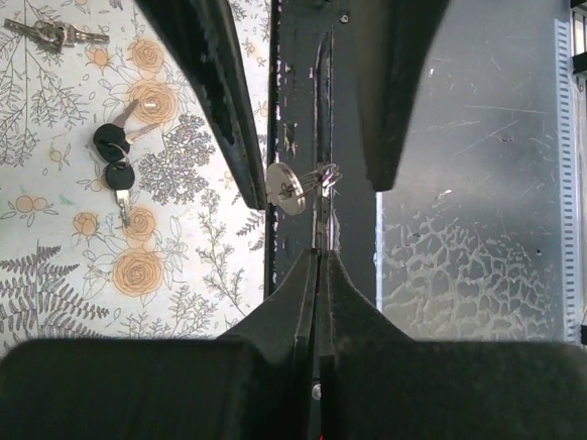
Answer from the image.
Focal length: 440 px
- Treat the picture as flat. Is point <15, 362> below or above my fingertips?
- Below
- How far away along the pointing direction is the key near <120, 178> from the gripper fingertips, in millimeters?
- 162 mm
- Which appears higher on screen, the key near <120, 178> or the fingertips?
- The key near <120, 178>
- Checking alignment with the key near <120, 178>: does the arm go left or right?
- Left
